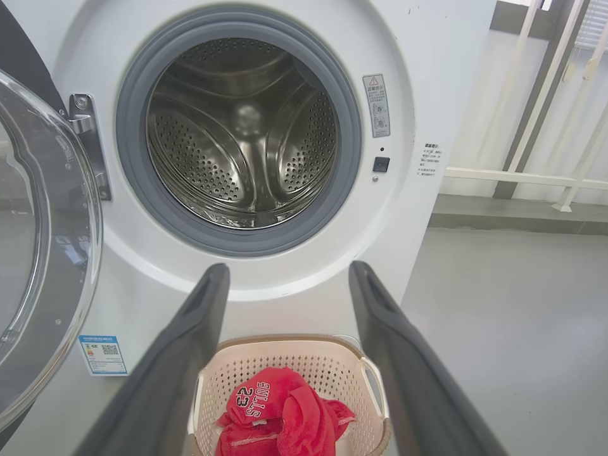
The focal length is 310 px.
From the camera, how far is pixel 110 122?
375 mm

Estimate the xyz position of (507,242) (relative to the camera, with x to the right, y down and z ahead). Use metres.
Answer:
(0.850, 0.061, 1.344)

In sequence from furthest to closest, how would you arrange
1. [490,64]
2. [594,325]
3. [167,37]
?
1. [490,64]
2. [594,325]
3. [167,37]

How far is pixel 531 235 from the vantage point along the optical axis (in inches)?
56.13

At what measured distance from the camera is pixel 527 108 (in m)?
1.45

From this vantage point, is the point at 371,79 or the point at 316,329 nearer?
the point at 371,79

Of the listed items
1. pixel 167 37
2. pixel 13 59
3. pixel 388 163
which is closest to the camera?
pixel 13 59

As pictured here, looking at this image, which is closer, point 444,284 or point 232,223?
point 232,223

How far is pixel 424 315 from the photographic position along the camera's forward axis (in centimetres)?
87.6

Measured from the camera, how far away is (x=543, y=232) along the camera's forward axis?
4.810ft

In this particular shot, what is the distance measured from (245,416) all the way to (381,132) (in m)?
0.47

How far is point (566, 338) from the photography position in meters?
0.85

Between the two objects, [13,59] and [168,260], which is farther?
[168,260]

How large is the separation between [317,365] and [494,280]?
0.79 m

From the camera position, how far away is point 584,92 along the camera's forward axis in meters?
1.42

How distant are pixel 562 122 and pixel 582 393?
1.35 meters

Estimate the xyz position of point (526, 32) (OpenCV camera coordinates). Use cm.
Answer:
(89.0, -78.3, 124.2)

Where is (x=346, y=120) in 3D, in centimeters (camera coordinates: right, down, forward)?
(5.6, -14.5, 42.2)

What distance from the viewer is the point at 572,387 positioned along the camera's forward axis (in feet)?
2.33

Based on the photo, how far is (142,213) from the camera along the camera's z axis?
44.4 cm

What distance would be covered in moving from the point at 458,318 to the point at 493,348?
0.364ft

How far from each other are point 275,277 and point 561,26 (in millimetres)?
1632

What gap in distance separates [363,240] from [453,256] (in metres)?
0.83
